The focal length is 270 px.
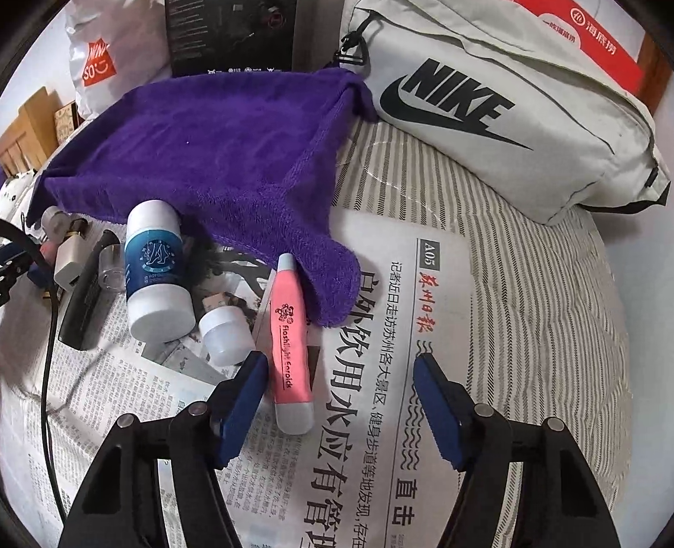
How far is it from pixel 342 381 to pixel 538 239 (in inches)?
8.52

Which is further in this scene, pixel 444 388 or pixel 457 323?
pixel 457 323

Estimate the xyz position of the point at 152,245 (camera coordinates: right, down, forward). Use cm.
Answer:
(-9.2, -1.6, 10.9)

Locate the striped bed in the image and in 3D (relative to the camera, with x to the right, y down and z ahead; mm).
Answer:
(551,296), at (172, 16, 162)

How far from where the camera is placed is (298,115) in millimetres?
227

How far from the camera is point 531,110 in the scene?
135mm

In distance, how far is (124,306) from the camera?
124 millimetres

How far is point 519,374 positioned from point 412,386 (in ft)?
0.25

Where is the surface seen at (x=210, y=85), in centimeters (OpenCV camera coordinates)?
(-15.6, -23.4, 23.8)

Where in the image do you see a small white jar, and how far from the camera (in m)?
(225, 328), 0.109 m

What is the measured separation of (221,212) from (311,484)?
0.14m

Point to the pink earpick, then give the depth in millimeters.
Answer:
(290, 339), 114 millimeters

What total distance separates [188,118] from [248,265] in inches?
8.62

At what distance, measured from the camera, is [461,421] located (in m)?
0.07

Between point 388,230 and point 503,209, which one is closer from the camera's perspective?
point 388,230

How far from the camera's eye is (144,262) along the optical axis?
0.337 feet

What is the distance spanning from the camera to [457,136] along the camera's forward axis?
0.20m

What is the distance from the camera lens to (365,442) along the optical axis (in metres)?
0.10

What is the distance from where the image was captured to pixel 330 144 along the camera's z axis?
16.4 cm

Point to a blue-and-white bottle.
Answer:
(156, 275)

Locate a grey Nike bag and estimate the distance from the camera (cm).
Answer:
(508, 102), 14.3 cm

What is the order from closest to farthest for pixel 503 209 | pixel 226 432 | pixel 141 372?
pixel 226 432
pixel 141 372
pixel 503 209
